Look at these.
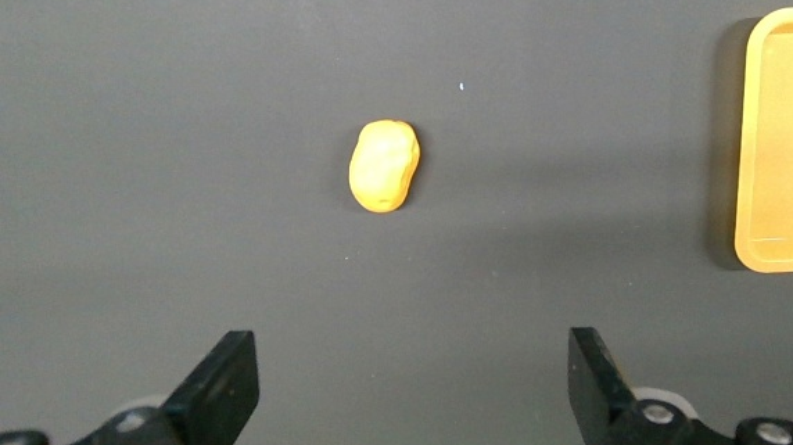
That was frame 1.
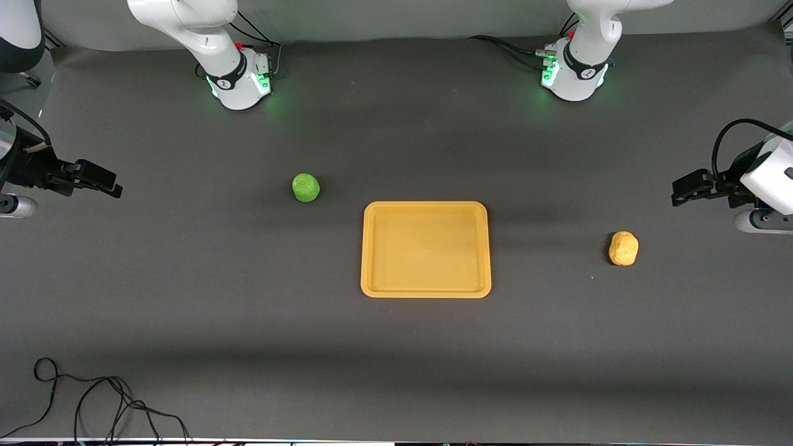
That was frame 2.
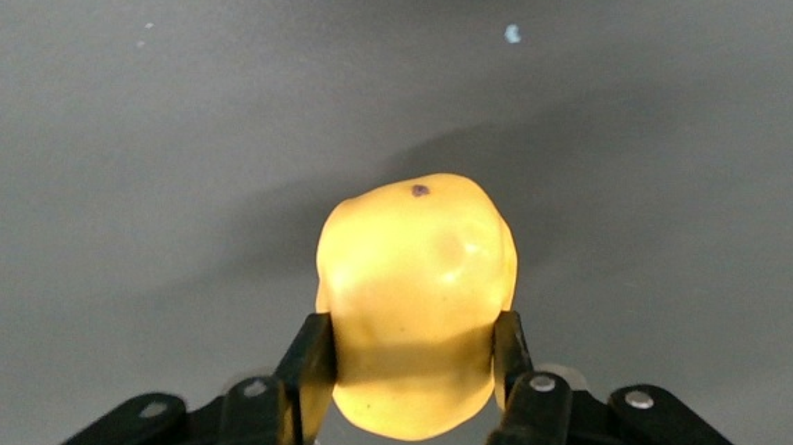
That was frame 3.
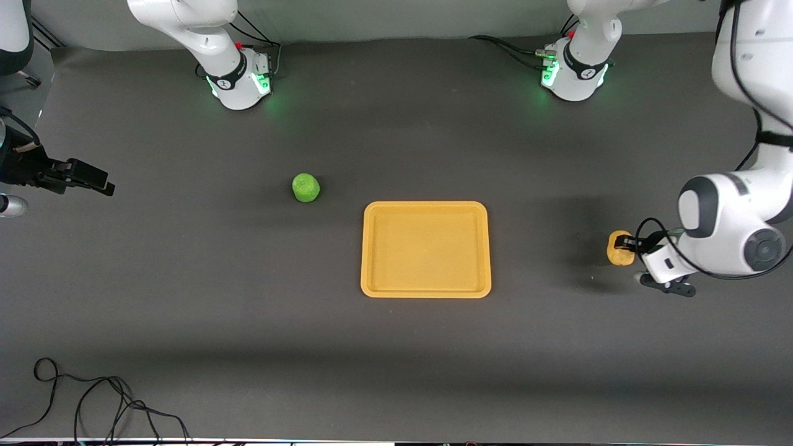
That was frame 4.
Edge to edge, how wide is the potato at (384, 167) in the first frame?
6.2 centimetres

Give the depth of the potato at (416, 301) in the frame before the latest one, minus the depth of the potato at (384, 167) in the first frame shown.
-36.7 centimetres

